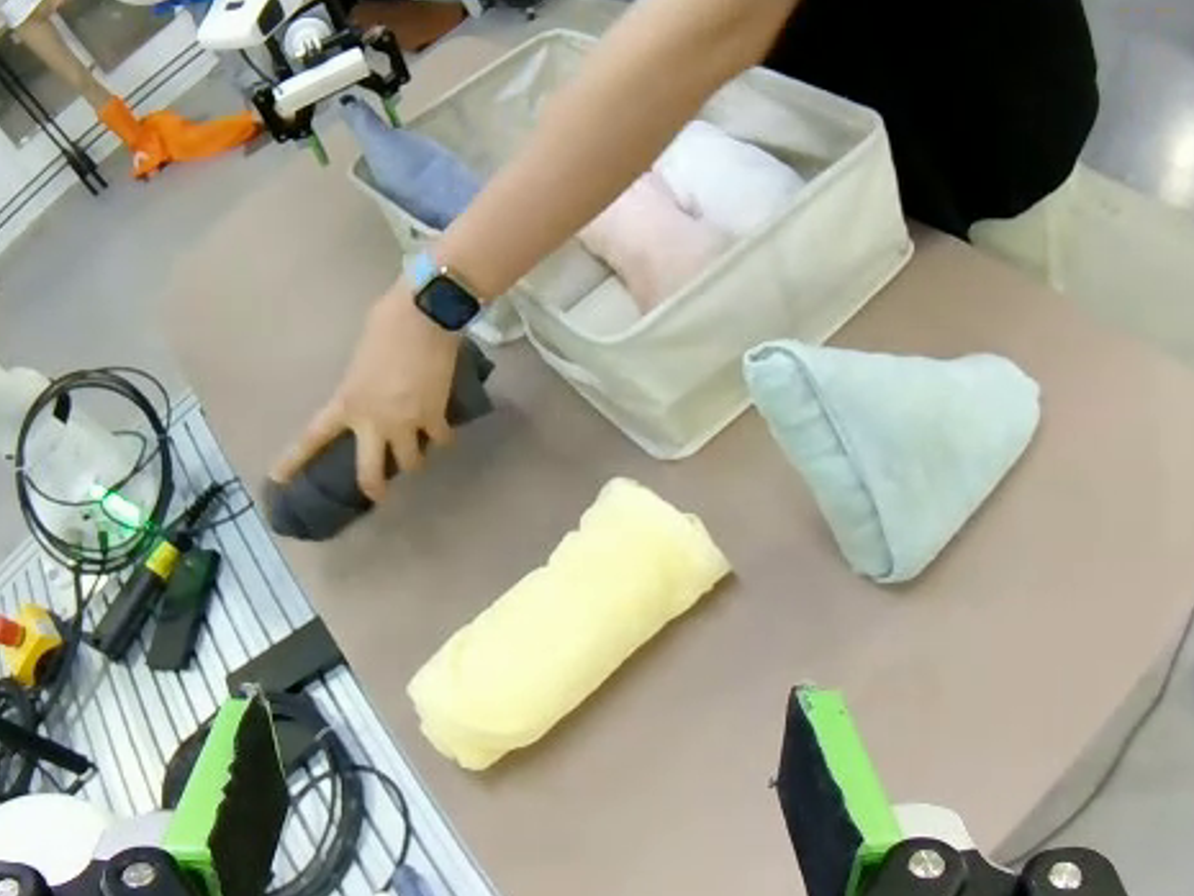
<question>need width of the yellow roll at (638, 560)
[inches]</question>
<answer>Around 3.4 in</answer>
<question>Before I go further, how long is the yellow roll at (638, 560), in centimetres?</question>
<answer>Around 21.9 cm</answer>
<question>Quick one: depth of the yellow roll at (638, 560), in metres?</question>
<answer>Around 0.590 m</answer>
